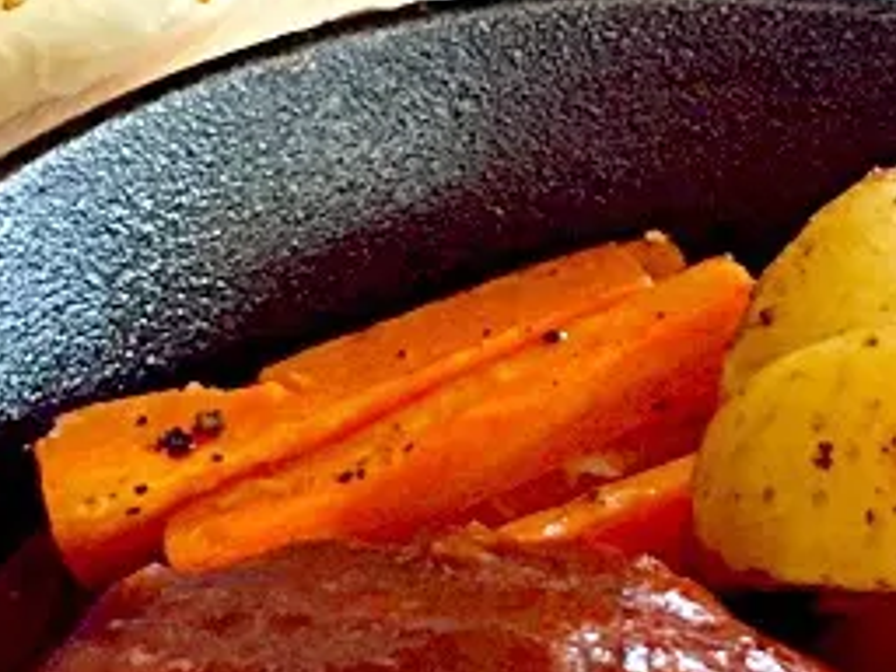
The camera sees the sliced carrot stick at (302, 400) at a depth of 37.7 cm.
